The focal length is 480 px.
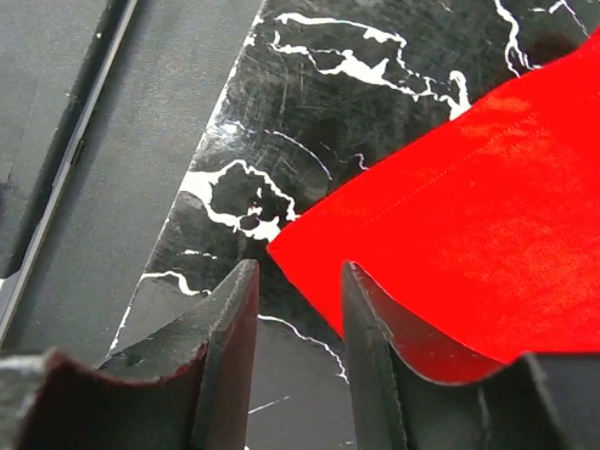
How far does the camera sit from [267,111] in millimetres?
163

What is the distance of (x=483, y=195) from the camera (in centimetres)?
16.7

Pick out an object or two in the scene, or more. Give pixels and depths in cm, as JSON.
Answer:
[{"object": "dark rail", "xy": [82, 93], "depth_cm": 15.9}]

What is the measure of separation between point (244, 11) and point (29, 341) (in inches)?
6.01

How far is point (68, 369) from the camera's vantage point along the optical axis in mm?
38

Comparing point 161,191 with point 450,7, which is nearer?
point 450,7

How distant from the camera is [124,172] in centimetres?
17.7

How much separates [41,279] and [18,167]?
5.0cm

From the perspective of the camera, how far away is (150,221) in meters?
0.183

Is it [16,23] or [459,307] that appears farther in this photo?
[459,307]

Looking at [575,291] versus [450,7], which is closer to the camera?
[450,7]

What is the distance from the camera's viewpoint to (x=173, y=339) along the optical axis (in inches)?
3.46

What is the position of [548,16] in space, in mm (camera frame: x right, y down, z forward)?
(87, -73, 162)

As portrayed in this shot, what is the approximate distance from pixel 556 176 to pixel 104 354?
0.186 metres

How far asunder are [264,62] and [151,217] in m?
0.072

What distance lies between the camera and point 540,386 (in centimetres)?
3.3

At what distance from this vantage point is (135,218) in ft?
0.598

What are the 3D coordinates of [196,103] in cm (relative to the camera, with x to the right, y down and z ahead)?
(-3.7, -4.4, 17.1)
